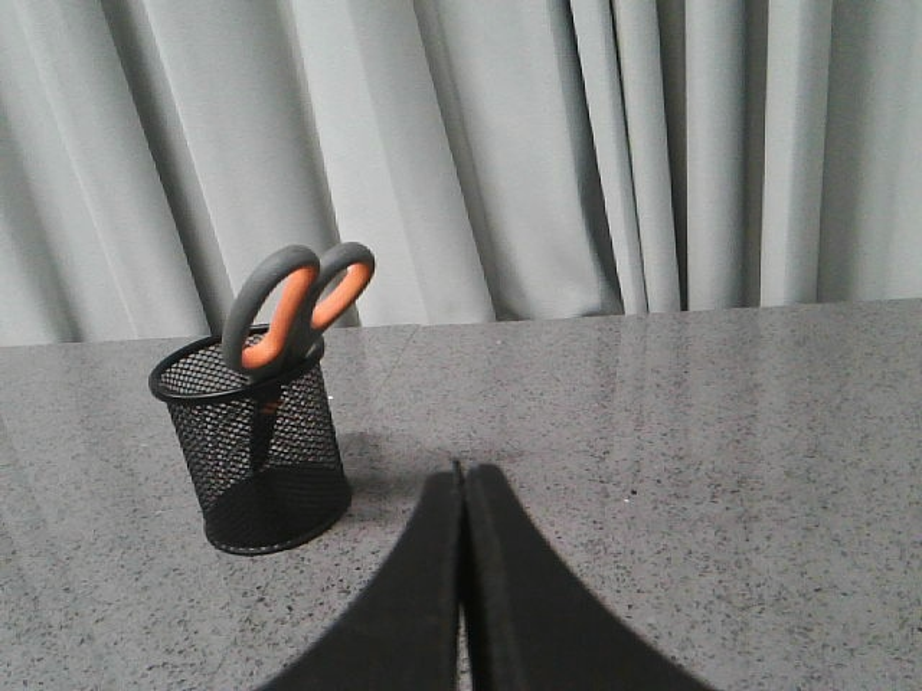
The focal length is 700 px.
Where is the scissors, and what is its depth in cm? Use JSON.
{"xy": [306, 313], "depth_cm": 32.1}
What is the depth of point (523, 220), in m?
0.635
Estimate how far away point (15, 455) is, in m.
0.507
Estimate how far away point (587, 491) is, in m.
0.382
